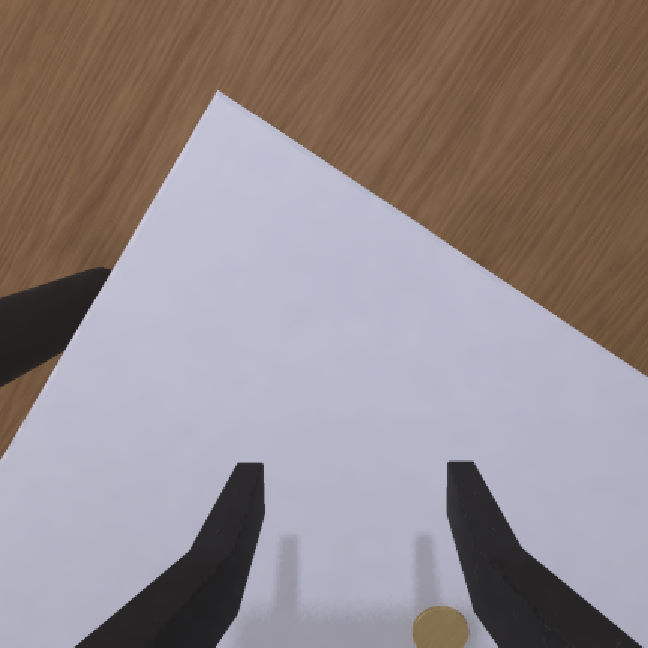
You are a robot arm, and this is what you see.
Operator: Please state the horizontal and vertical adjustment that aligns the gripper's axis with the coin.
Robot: 3.5 centimeters right and 11.7 centimeters down should do it.
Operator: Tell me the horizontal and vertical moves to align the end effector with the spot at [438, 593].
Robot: Needs 3.4 centimeters right and 10.2 centimeters down to point at the spot at [438, 593].
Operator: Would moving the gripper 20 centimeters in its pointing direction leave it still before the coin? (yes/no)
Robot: no
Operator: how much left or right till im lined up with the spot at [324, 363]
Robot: 1.2 centimeters left, roughly.
